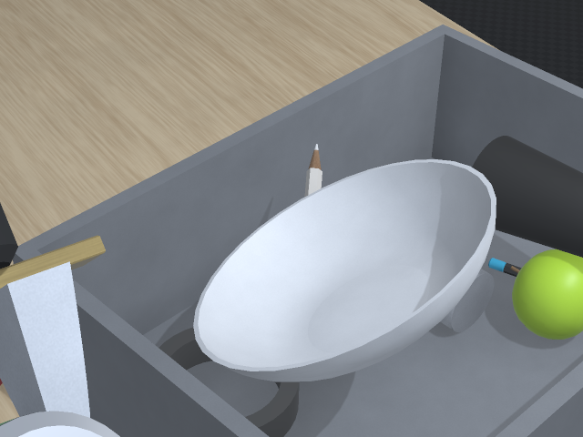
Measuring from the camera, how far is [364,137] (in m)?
0.882

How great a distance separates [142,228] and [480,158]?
235mm

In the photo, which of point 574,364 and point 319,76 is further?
point 319,76

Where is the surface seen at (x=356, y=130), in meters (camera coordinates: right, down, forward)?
(0.049, -0.066, 0.870)

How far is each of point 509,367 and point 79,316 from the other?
11.70 inches

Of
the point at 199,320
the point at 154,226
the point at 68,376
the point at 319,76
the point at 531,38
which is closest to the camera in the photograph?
the point at 68,376

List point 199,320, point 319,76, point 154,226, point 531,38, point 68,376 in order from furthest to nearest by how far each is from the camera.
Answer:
point 531,38 > point 319,76 > point 154,226 > point 199,320 > point 68,376

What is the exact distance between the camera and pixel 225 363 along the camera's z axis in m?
0.620

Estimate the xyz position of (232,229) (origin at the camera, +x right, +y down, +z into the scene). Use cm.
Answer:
(-4.1, 0.8, 81.6)

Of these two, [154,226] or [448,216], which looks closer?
[448,216]

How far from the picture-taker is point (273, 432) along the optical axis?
28.15 inches

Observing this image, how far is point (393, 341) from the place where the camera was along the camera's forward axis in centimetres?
58.1

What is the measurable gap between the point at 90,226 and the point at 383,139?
0.282 m

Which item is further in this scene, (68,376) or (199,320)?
(199,320)

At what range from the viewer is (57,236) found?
0.697 meters

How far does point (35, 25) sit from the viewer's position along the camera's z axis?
114.1cm

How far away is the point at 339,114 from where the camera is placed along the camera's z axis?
2.770 feet

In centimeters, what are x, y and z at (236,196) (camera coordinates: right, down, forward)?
(-3.8, -1.5, 80.1)

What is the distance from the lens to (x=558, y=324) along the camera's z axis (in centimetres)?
76.6

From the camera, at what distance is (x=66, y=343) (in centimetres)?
34.1

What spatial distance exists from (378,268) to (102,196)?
0.997ft

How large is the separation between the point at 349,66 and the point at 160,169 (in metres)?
0.233

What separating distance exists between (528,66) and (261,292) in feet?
0.946
